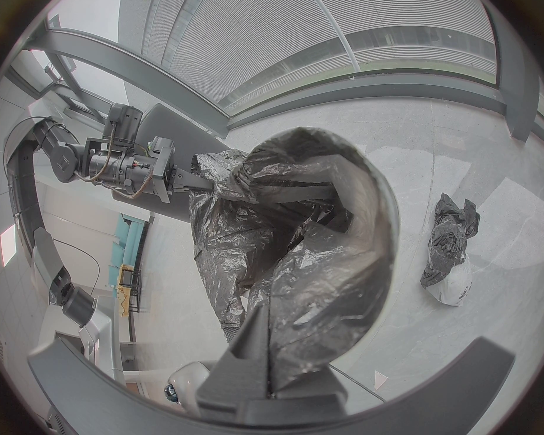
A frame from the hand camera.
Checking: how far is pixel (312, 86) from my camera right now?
About 49.8 cm from the camera.
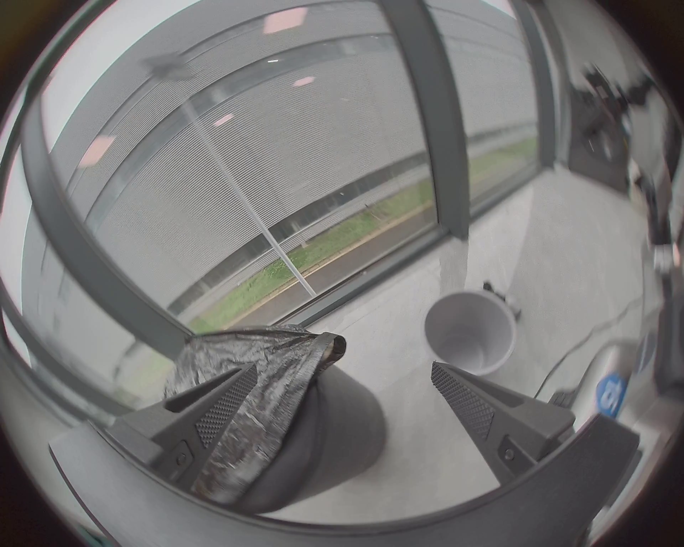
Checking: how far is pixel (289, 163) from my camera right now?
About 53.2 cm from the camera.
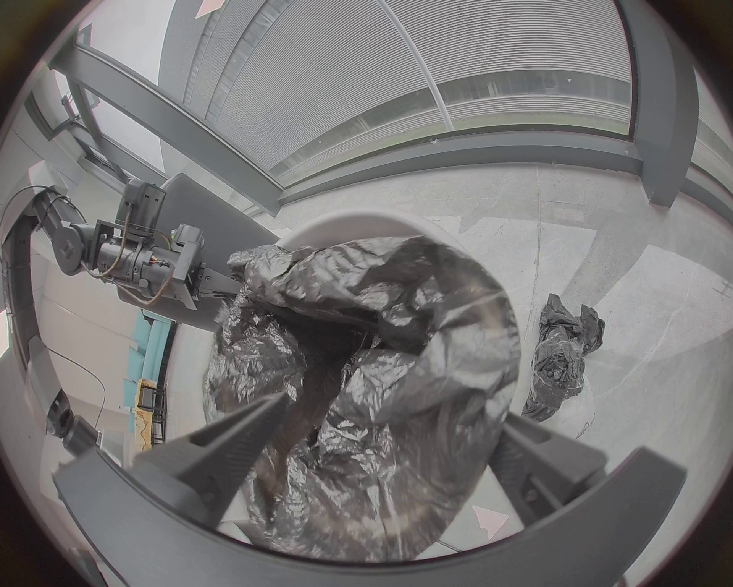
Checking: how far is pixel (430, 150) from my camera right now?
About 43.7 cm from the camera.
